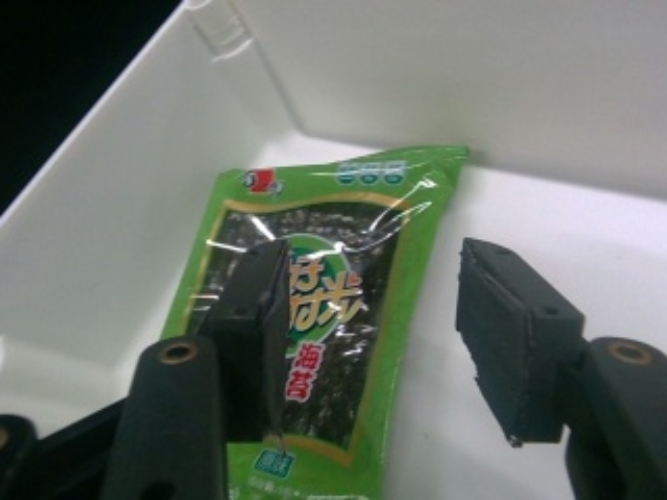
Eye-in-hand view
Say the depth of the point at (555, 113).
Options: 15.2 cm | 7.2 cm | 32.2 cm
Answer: 15.2 cm
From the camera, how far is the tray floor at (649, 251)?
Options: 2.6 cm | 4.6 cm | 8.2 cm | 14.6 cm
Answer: 14.6 cm
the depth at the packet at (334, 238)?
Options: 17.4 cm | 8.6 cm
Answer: 17.4 cm
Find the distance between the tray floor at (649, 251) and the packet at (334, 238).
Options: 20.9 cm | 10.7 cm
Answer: 10.7 cm
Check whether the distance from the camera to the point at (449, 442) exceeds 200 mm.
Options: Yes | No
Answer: No
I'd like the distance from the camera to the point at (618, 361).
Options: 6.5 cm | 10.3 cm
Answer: 6.5 cm
